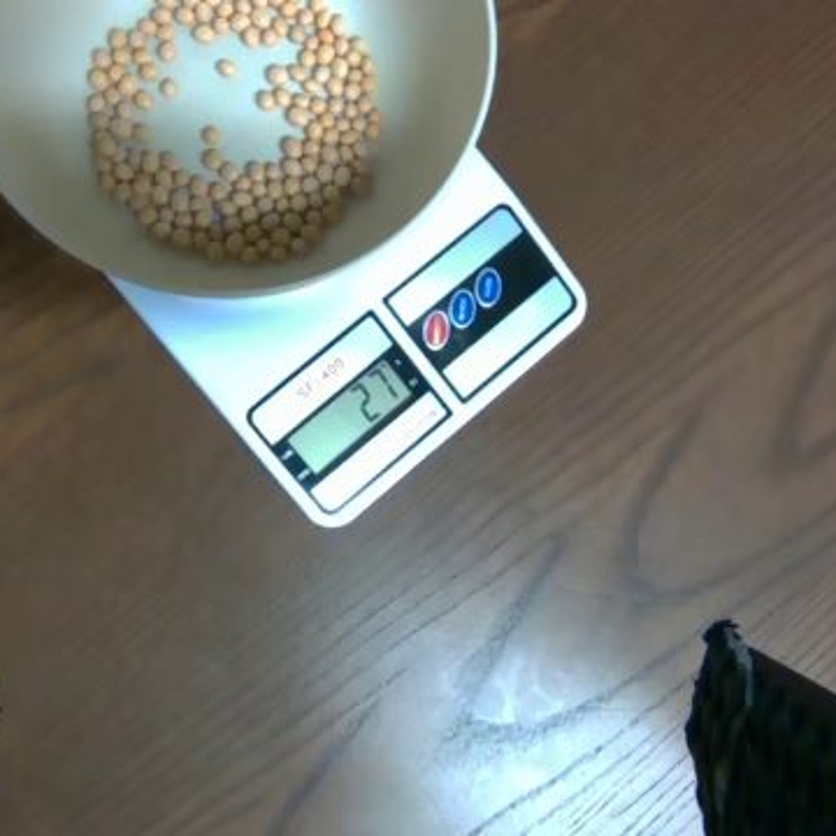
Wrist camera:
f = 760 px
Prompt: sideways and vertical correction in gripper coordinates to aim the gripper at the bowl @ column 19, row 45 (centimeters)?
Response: It's 10.9 cm left and 7.4 cm up in the gripper's frame.

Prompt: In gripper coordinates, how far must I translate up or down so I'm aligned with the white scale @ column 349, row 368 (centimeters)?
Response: Shift 4.6 cm down.

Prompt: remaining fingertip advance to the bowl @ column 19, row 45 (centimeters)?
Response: 20.6 cm more.

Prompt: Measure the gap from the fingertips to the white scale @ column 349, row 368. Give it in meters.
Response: Approximately 0.221 m.

